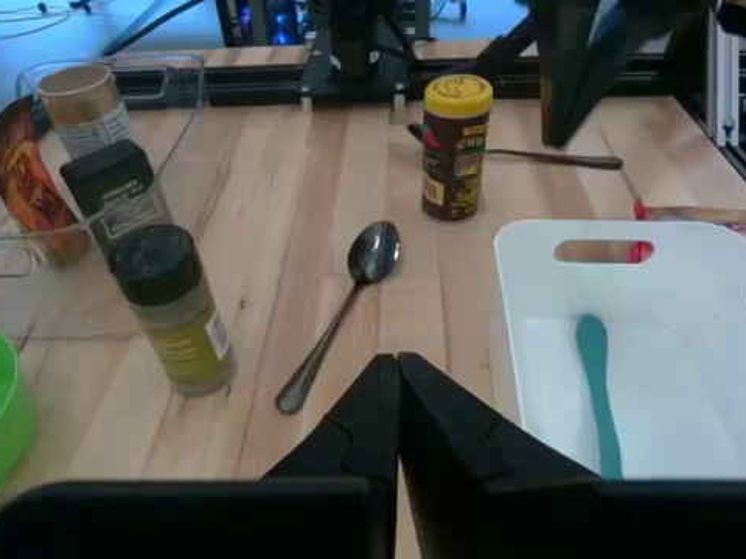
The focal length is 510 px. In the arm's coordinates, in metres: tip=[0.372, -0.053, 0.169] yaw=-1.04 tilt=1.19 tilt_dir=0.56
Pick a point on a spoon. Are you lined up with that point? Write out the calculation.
Spoon: pixel (375, 250)
Where the gripper would land, going straight down: below the picture
Error right in the picture: about -0.007 m
Error up in the picture: about 0.231 m
Picture right, in the arm's axes = (cos(yaw), sin(yaw)) = (cos(-1.04), sin(-1.04)) = (0.506, -0.862)
Picture up, in the arm's axes = (-sin(yaw), cos(yaw)) = (0.862, 0.506)
Move = error right * picture right + error up * picture up = -0.007 * (0.506, -0.862) + 0.231 * (0.862, 0.506) = (0.196, 0.123) m
New position = tip + move = (0.372, -0.053) + (0.196, 0.123) = (0.568, 0.070) m
Length of the move = sqrt(0.196^2 + 0.123^2) = 0.231 m
Lined up (within 0.02 m)? 0.231 >= 0.02, so no
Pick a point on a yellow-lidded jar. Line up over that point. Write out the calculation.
Yellow-lidded jar: pixel (457, 93)
Where the gripper would land, going straight down: below the picture
Error right in the picture: about 0.058 m
Error up in the picture: about 0.292 m
Picture right, in the arm's axes = (cos(yaw), sin(yaw)) = (cos(-1.04), sin(-1.04)) = (0.506, -0.862)
Picture up, in the arm's axes = (-sin(yaw), cos(yaw)) = (0.862, 0.506)
Move = error right * picture right + error up * picture up = 0.058 * (0.506, -0.862) + 0.292 * (0.862, 0.506) = (0.281, 0.098) m
New position = tip + move = (0.372, -0.053) + (0.281, 0.098) = (0.653, 0.045) m
Length of the move = sqrt(0.281^2 + 0.098^2) = 0.298 m
Lined up already (within 0.02 m)? 0.298 >= 0.02, so no
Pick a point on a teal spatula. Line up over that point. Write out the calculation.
Teal spatula: pixel (592, 334)
Where the gripper would land, going straight down: below the picture
Error right in the picture: about 0.131 m
Error up in the picture: about 0.153 m
Picture right, in the arm's axes = (cos(yaw), sin(yaw)) = (cos(-1.04), sin(-1.04)) = (0.506, -0.862)
Picture up, in the arm's axes = (-sin(yaw), cos(yaw)) = (0.862, 0.506)
Move = error right * picture right + error up * picture up = 0.131 * (0.506, -0.862) + 0.153 * (0.862, 0.506) = (0.198, -0.036) m
New position = tip + move = (0.372, -0.053) + (0.198, -0.036) = (0.570, -0.089) m
Length of the move = sqrt(0.198^2 + (-0.036)^2) = 0.201 m
Lined up already (within 0.02 m)? 0.201 >= 0.02, so no
